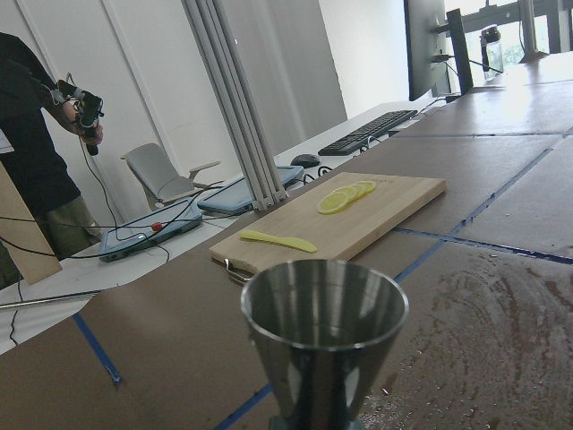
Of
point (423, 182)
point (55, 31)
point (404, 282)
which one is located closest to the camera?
point (404, 282)

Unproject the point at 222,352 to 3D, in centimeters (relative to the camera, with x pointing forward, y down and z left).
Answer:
(45.9, 14.9, 7.1)

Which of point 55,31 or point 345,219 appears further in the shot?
point 55,31

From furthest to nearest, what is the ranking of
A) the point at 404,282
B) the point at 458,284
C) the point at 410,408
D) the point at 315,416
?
the point at 404,282 → the point at 458,284 → the point at 410,408 → the point at 315,416

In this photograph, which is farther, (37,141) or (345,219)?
(37,141)

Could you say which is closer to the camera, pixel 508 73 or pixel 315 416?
pixel 315 416

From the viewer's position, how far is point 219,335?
0.489 meters

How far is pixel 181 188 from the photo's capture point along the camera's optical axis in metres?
2.337

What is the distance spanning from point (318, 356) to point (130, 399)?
0.361 metres

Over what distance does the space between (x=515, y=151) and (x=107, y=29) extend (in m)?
2.378

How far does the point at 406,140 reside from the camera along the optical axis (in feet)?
3.231

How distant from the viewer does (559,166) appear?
623mm

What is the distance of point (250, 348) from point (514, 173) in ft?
1.603

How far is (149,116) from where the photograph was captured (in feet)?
8.428

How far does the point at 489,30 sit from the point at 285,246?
131.9 centimetres

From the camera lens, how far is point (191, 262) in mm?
703

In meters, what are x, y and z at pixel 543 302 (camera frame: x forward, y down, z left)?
(0.384, 0.079, -0.237)

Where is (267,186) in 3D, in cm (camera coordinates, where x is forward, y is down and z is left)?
(80.3, -5.9, 3.8)

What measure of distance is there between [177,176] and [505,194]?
6.749 feet

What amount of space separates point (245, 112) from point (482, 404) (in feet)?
1.957

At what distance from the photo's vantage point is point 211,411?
384 mm

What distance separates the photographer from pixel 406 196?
65.0 cm

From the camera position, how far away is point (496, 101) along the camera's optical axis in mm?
1049
